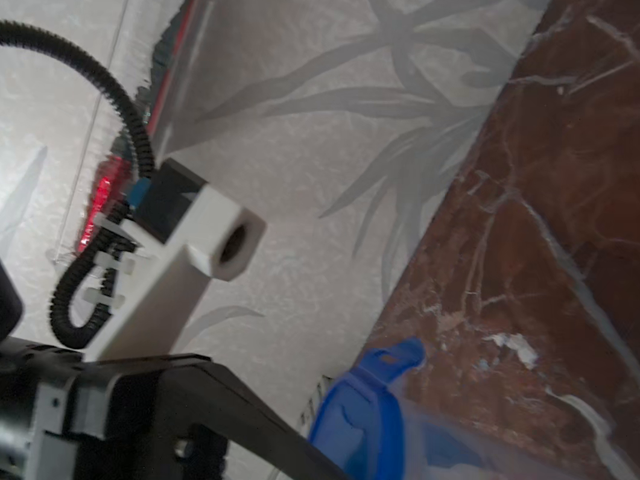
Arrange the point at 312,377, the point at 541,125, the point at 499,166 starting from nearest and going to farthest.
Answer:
the point at 541,125, the point at 499,166, the point at 312,377

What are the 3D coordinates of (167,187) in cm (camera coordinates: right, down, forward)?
(-6.5, -2.0, 16.7)

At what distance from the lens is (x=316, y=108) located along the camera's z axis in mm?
526

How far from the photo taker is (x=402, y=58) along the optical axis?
1.715 feet

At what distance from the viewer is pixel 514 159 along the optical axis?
40.6 centimetres

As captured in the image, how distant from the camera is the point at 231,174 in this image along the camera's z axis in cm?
53.5

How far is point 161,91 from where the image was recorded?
391 mm

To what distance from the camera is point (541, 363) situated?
28.5 cm

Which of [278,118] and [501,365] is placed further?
[278,118]

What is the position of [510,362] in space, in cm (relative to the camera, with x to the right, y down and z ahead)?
(13.6, 8.5, 30.9)

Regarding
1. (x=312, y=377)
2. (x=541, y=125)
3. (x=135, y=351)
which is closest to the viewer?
(x=135, y=351)

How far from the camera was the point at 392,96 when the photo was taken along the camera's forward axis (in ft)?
1.750

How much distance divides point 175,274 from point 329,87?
409 mm

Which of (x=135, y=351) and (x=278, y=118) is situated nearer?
(x=135, y=351)

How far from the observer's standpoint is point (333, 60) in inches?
20.22

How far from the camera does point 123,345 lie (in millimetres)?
156

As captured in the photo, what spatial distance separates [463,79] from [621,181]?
287 mm

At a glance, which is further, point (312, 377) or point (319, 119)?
point (312, 377)

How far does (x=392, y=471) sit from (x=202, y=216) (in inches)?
4.48

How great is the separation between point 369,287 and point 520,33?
13.31 inches

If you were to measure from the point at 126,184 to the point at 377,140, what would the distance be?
1.020 feet

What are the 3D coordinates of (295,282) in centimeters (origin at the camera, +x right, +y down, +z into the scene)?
(-3.9, 5.9, 58.7)

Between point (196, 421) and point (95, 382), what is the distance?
0.127 feet
